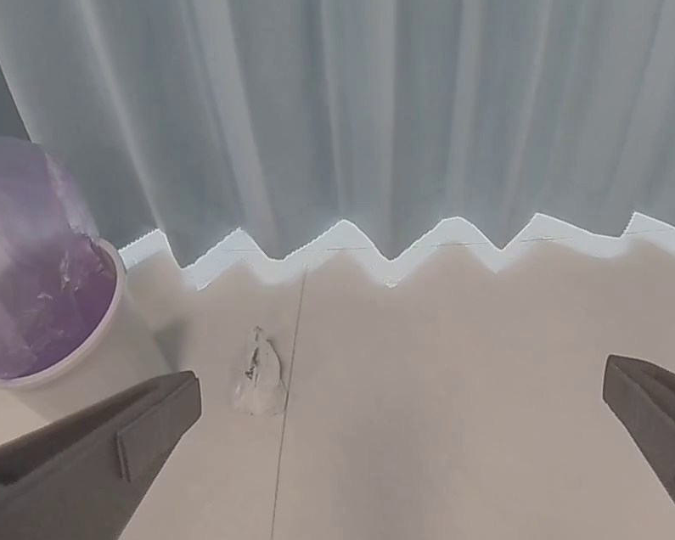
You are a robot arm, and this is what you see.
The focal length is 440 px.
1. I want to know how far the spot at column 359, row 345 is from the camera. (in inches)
~27.7 in
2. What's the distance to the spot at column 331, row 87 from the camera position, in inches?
~22.7 in
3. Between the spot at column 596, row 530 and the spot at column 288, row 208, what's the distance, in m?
~0.631 m
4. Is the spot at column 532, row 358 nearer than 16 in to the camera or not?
no
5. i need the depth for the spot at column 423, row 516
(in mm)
~522 mm
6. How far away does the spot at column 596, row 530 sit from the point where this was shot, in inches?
~18.2 in
